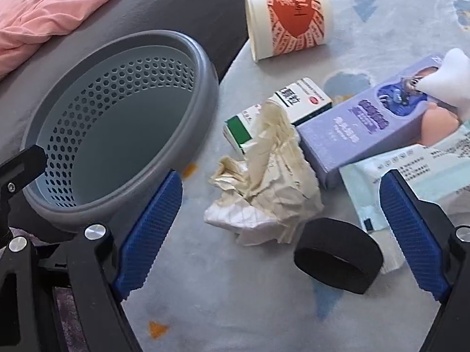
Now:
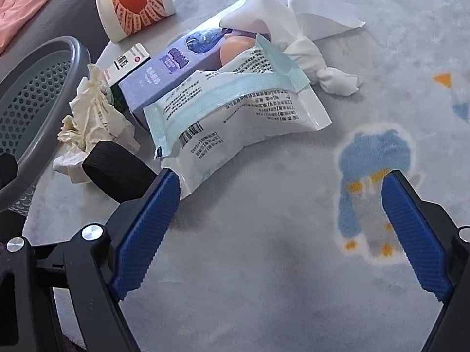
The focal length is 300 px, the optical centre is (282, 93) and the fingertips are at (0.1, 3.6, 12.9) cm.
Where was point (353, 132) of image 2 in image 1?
out of view
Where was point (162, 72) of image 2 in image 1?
[358, 129]
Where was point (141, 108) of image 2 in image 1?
[338, 168]
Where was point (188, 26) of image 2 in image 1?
[347, 64]
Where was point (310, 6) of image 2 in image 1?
out of view
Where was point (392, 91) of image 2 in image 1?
out of view
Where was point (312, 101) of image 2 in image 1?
out of view
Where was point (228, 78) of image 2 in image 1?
[454, 161]
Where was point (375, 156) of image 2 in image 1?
out of view
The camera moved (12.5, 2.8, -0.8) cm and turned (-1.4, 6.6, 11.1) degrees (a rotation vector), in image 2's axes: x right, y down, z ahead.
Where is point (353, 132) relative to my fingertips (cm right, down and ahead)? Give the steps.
Same point in image 1: out of view, so can't triangulate
Depth ≈ 19.2 cm
Right of the camera ≈ 4.7 cm
Down from the camera ≈ 2.5 cm
Offset = (right, down, depth) − fingertips = (4.7, 2.5, 19.2) − (0.1, 3.6, 12.9) = (4.6, -1.1, 6.3) cm
If I closed now, would that point be between the fingertips? no
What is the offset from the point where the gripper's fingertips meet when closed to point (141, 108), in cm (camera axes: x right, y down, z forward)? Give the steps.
Same point in image 1: (338, 168)
Lens distortion: too large to triangulate
Depth ≈ 20.0 cm
Right of the camera ≈ -10.2 cm
Down from the camera ≈ 1.1 cm
Offset = (right, down, depth) − fingertips = (-10.2, 1.1, 20.0) − (0.1, 3.6, 12.9) = (-10.3, -2.5, 7.1) cm
If I closed now, would that point be between the fingertips? no
